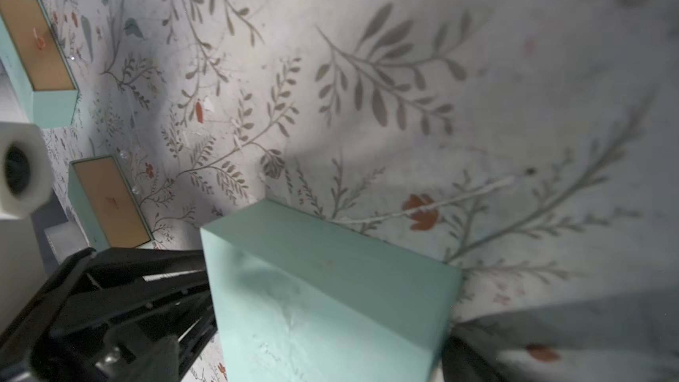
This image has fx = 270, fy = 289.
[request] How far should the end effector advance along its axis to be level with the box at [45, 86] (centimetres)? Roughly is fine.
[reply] 21
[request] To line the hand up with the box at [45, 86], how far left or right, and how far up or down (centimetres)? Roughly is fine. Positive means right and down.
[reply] [-26, -7]
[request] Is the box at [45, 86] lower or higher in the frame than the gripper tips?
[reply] higher
